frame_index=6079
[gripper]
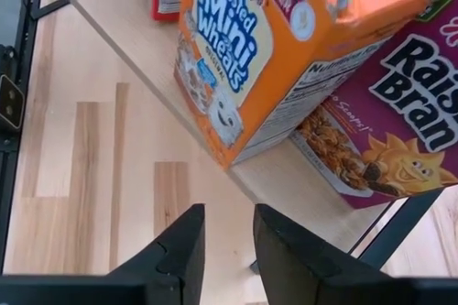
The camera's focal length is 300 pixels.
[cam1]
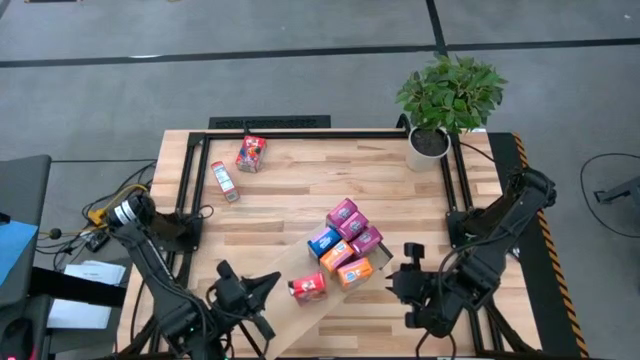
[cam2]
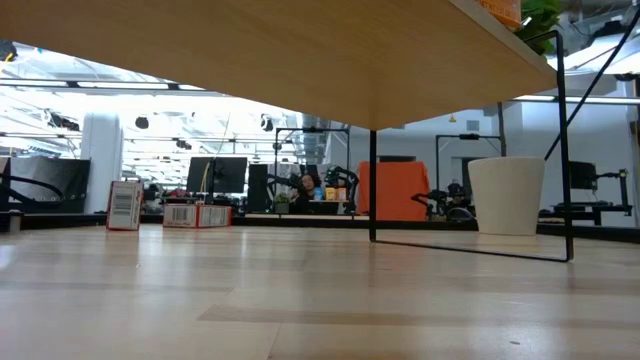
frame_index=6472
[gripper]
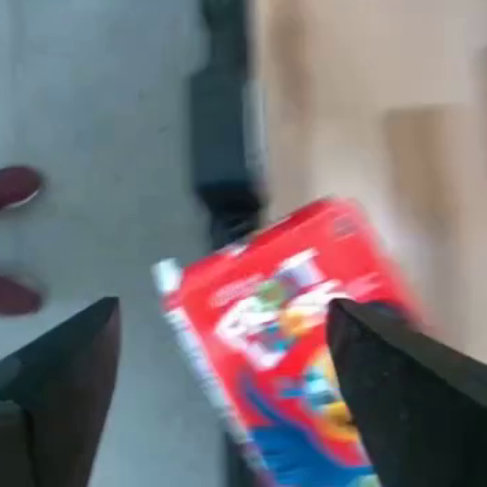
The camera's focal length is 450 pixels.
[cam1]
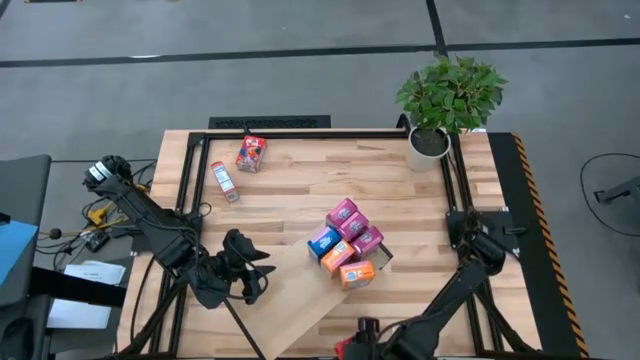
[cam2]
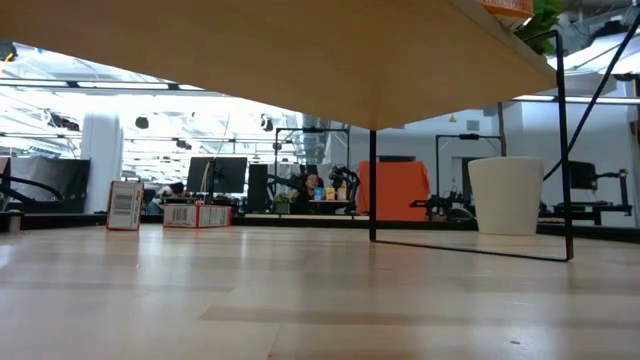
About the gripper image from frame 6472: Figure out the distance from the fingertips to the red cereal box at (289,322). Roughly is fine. Approximately 35 millimeters
